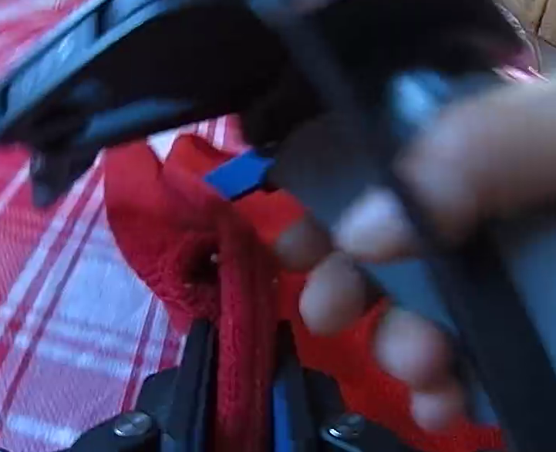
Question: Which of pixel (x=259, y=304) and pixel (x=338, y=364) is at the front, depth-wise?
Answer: It's pixel (x=259, y=304).

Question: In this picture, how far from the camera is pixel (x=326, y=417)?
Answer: Looks like 8.6 centimeters.

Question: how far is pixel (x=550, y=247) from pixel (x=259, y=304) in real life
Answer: Just about 6.5 centimeters.

